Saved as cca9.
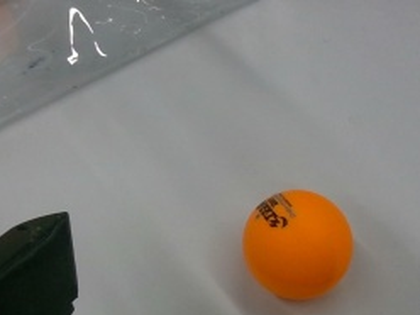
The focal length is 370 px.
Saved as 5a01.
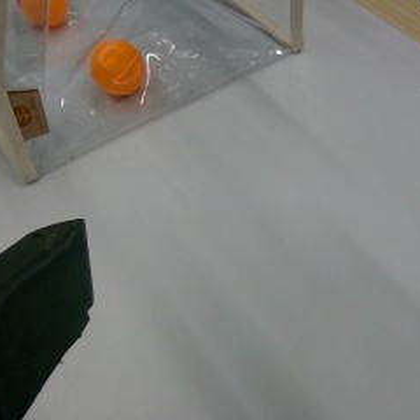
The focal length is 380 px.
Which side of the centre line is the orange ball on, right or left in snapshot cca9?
Right.

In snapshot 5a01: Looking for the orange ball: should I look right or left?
Left.

